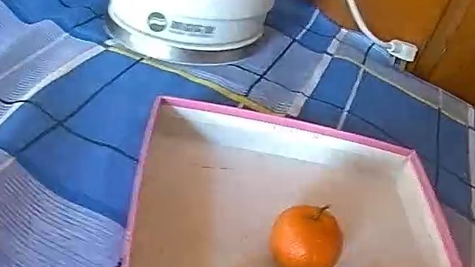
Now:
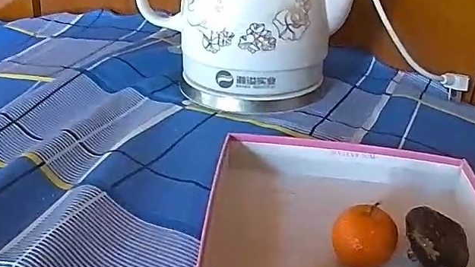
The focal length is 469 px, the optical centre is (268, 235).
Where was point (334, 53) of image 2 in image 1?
[279, 1]
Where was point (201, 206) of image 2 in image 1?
[125, 182]
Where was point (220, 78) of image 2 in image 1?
[152, 20]
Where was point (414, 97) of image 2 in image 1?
[356, 61]
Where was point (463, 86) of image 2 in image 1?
[409, 56]
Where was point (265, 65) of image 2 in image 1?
[206, 11]
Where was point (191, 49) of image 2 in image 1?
out of view
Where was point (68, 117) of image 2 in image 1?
out of view
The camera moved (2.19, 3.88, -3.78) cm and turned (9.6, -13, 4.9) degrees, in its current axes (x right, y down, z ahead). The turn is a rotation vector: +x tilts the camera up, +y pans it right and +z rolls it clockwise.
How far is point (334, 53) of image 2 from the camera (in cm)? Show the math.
Match in image 1: (279, 1)
Lens distortion: too large to triangulate
Estimated depth ≈ 57.6 cm
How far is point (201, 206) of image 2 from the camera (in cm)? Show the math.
Match in image 1: (125, 182)
Lens distortion: too large to triangulate
Estimated depth ≈ 32.4 cm
